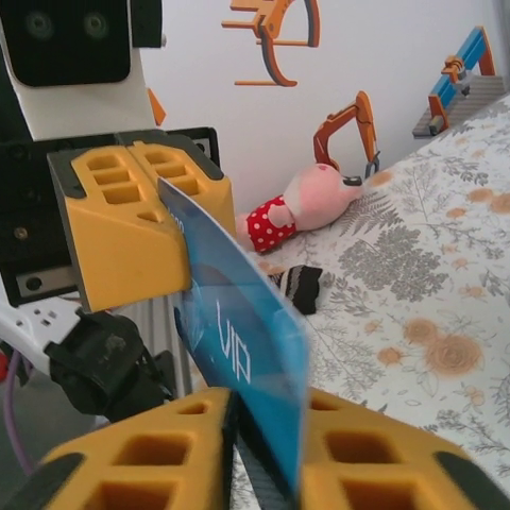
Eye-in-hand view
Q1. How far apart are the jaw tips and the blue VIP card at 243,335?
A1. That's about 0.023 m.

